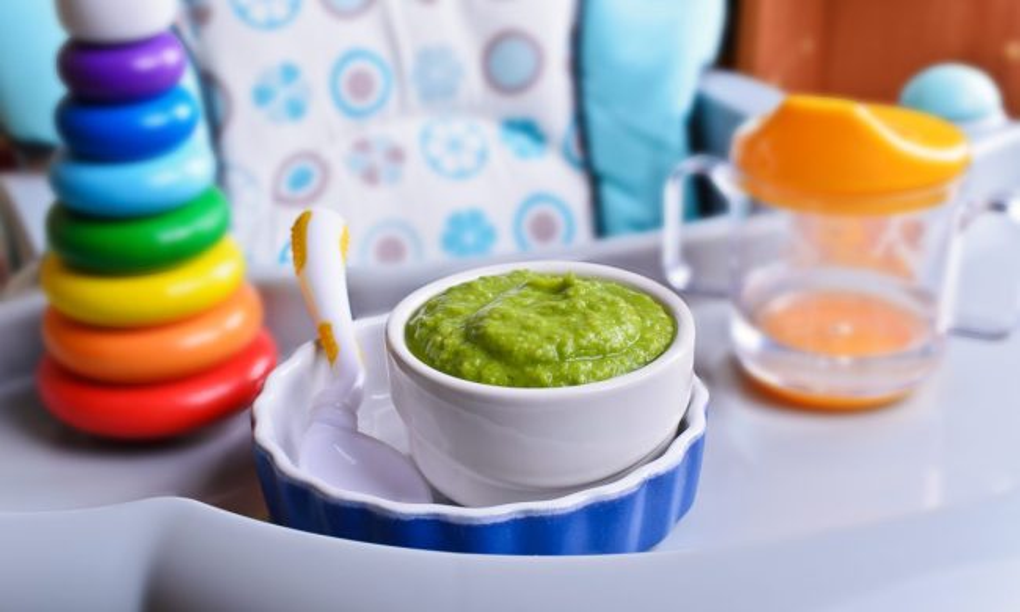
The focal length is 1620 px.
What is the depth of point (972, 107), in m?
0.84
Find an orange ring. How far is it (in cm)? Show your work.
Position in the image: (154, 342)
Endpoints: (52, 355), (261, 327)
Apparent span = √((261 − 52)² + (355 − 327)²) = 211 px
Actual span ≈ 7.8 cm
Distance from the camera = focal length × actual span / apparent span = 1620 × 7.8 / 211 = 59.9 cm
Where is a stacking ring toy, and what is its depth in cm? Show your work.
Position in the image: (157, 397)
Endpoints: (51, 410), (261, 382)
Apparent span = √((261 − 51)² + (410 − 382)²) = 212 px
Actual span ≈ 7.8 cm
Distance from the camera = focal length × actual span / apparent span = 1620 × 7.8 / 212 = 59.6 cm
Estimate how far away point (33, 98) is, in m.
0.84
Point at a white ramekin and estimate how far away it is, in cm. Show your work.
Position in the image: (537, 421)
Endpoints: (408, 424), (688, 393)
Apparent span = √((688 − 408)² + (424 − 393)²) = 282 px
Actual span ≈ 7.2 cm
Distance from the camera = focal length × actual span / apparent span = 1620 × 7.2 / 282 = 41.4 cm
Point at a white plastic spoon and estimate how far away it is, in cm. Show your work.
Position in the image: (346, 366)
Endpoints: (308, 212), (367, 491)
Apparent span = √((367 − 308)² + (491 − 212)²) = 285 px
Actual span ≈ 7.7 cm
Distance from the camera = focal length × actual span / apparent span = 1620 × 7.7 / 285 = 43.8 cm
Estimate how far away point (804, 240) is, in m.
0.73
